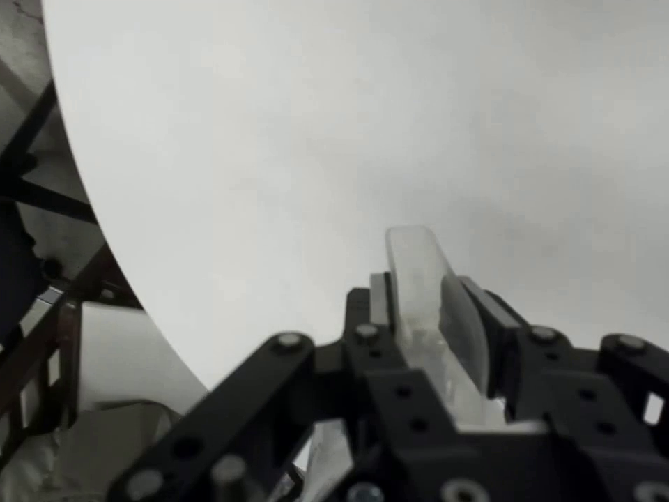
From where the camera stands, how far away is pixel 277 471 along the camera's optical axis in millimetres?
112

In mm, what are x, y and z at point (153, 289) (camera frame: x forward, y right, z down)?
(439, -156, 33)

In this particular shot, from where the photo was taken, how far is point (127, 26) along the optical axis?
0.322m

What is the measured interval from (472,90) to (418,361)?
21.4 cm

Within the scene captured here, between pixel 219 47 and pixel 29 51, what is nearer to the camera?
pixel 219 47

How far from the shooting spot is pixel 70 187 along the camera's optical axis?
1.321 m

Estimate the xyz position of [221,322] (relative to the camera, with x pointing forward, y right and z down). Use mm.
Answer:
(443, -98, 62)

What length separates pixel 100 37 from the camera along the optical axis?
12.95 inches

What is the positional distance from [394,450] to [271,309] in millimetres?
346

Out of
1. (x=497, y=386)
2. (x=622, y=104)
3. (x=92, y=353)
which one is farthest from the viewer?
(x=92, y=353)

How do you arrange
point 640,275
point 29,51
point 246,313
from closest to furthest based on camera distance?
point 640,275 → point 246,313 → point 29,51

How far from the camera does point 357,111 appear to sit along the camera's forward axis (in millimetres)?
325

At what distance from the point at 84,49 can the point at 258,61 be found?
11.9cm

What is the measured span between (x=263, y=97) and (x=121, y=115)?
0.349ft

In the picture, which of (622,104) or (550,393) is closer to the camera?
(550,393)

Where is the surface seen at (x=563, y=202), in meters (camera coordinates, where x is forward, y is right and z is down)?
(0.333, 0.148, -0.031)

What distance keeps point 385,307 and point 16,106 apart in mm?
1401

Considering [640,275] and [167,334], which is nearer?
[640,275]

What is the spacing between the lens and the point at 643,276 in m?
0.351

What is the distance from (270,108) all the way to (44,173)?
3.928 feet

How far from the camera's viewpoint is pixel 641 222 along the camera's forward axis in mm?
332

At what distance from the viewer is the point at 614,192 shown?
0.325m

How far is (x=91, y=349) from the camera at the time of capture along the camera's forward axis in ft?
2.330
